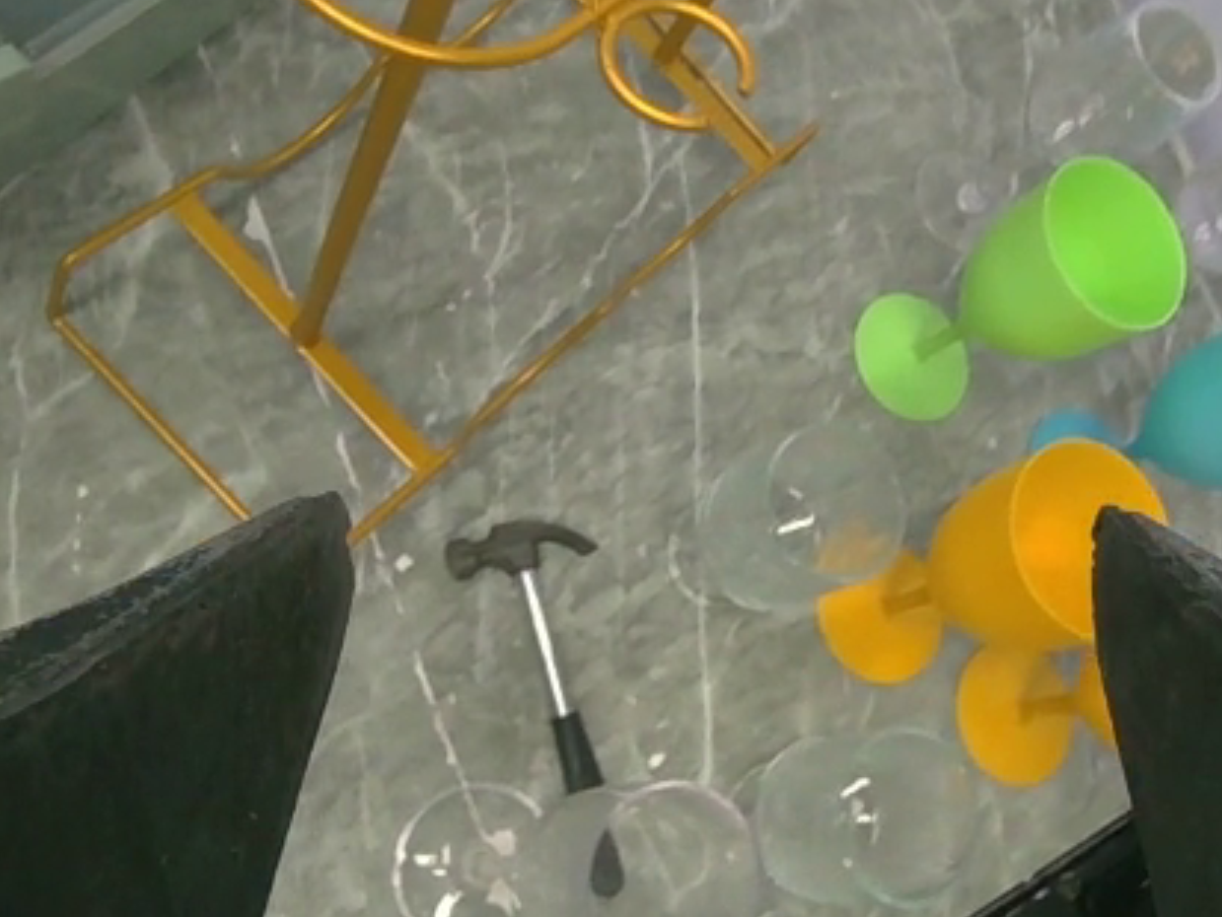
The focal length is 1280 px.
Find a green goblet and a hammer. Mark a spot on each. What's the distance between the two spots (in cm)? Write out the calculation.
Green goblet: at (1072, 223), depth ≈ 61.1 cm
Hammer: at (507, 548), depth ≈ 56.0 cm
Offset across the image ≈ 29.9 cm
Depth offset = 61.1 − 56.0 = 5.1 cm
Distance = √(offset across the image² + depth offset²) = √(29.9² + 5.1²) = 30.3 cm
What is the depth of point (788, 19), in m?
0.749
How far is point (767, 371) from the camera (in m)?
0.667
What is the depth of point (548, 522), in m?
0.577
